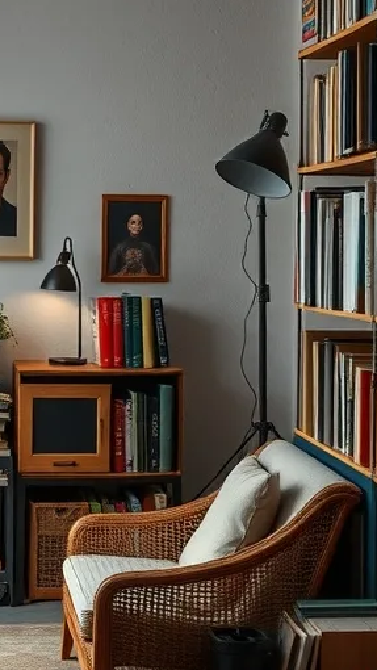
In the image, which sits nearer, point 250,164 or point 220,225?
point 250,164

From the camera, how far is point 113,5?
21.0ft

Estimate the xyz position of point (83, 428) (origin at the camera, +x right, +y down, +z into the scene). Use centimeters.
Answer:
(-45, 40, 607)

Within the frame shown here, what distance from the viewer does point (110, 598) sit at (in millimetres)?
4349

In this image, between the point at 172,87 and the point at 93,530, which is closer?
the point at 93,530

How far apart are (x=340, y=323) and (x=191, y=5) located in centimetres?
161

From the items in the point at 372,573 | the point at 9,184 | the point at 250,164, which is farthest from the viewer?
the point at 9,184

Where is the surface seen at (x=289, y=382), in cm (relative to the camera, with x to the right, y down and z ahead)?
(47, 22, 666)

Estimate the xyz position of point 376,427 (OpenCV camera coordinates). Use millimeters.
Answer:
(582, 285, 4457)

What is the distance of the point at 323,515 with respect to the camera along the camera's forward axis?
4.55 metres

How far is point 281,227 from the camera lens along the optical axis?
6586 mm

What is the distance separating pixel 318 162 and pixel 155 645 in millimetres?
1869

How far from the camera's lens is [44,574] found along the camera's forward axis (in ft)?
19.9

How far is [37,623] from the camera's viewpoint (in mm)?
5764

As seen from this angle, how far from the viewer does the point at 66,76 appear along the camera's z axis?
6.37 m

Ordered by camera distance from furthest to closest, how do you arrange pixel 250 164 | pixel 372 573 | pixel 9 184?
pixel 9 184 > pixel 250 164 > pixel 372 573

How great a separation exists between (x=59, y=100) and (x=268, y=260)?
3.99 feet

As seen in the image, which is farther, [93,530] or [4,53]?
[4,53]

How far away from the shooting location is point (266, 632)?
460cm

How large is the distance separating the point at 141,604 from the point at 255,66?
2980 mm

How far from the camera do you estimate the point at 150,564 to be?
5005mm

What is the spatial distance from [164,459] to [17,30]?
2.03 meters

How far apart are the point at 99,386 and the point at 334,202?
5.01 ft
